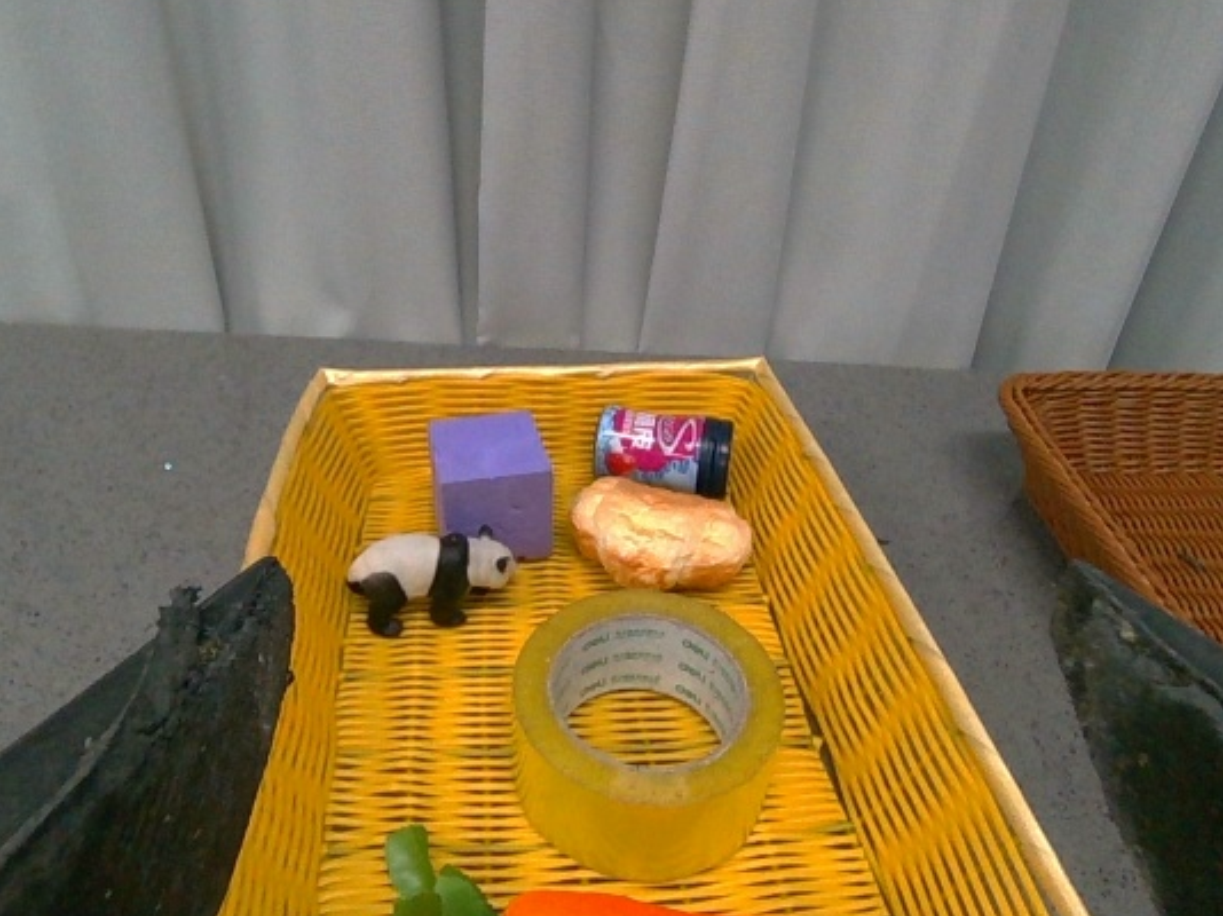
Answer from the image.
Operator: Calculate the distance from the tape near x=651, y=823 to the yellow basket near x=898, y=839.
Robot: ~10.3 centimeters
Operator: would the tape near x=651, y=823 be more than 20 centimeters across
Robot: no
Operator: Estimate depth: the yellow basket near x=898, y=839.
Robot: ~35.4 centimeters
